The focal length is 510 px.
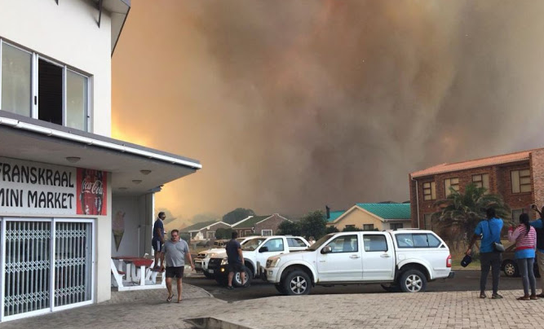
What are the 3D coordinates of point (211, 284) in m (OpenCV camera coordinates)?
(-2.27, 4.52, 19.03)

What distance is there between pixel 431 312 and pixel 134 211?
1643 cm

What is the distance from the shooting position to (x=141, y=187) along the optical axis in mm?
18706

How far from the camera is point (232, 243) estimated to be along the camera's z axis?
51.2 ft

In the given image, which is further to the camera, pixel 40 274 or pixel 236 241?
pixel 236 241

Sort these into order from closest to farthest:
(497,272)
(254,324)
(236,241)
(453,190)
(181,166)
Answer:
1. (254,324)
2. (497,272)
3. (181,166)
4. (236,241)
5. (453,190)

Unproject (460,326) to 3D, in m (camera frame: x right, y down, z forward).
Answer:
(2.90, 2.49, 7.77)

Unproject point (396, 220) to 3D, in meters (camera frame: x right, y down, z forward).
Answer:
(12.86, 5.76, 52.14)

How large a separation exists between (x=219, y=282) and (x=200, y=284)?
828 mm

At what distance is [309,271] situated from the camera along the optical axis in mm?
13848

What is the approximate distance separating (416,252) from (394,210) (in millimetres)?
43017

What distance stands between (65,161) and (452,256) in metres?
29.6

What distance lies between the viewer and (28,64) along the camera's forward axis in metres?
11.2

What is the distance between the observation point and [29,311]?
10.9 meters

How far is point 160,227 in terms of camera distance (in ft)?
54.4

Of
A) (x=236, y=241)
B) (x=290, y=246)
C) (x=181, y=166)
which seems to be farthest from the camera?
(x=290, y=246)

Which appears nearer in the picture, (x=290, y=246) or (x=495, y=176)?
(x=290, y=246)

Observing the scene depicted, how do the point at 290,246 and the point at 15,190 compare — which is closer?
the point at 15,190

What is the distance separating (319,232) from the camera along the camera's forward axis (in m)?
64.0

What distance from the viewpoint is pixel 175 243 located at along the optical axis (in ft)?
40.8

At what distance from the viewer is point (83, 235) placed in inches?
494

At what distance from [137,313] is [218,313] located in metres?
2.02

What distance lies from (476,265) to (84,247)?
70.0 ft
